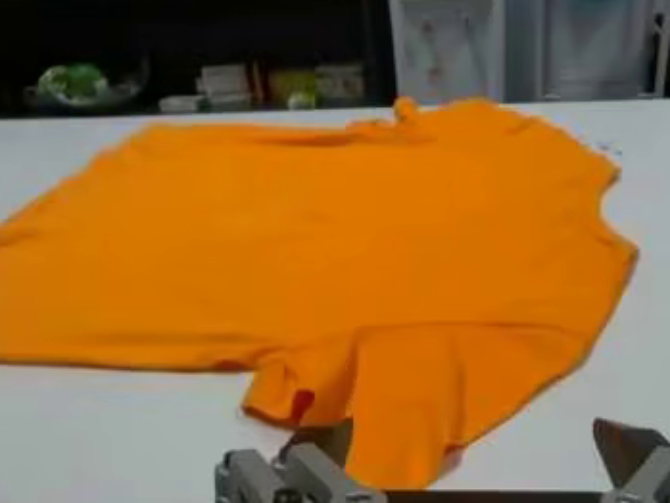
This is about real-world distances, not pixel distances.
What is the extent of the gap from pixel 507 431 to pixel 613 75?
196.5 centimetres

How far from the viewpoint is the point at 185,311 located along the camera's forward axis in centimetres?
44.7

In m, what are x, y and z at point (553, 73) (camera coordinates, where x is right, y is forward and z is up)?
(0.720, 2.004, 0.586)

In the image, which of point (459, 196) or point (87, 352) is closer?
point (87, 352)

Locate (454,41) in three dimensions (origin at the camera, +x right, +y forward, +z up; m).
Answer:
(0.324, 1.690, 0.566)

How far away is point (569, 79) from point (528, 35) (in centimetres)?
20.2

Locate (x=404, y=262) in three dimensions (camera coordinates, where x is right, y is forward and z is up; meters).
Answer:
(0.052, 0.463, -0.008)

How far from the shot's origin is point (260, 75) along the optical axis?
2154 millimetres

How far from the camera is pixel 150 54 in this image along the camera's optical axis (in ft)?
7.525

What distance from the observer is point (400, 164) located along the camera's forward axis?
2.058 feet

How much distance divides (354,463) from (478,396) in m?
0.077

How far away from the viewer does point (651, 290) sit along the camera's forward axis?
1.266 ft

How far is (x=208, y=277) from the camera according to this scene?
0.485m

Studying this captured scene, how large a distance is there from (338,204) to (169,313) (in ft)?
0.606

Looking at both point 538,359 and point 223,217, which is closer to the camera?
point 538,359

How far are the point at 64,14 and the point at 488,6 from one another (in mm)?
1453

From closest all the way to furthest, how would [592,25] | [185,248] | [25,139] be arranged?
[185,248] < [25,139] < [592,25]

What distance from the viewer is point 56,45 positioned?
2.357 m

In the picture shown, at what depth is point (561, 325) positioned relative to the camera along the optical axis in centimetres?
36.5

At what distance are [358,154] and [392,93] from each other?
1.446m

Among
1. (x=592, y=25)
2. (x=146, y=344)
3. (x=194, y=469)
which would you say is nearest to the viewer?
(x=194, y=469)

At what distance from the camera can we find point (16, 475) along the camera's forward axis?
1.122 ft

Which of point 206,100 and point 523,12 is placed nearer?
point 523,12
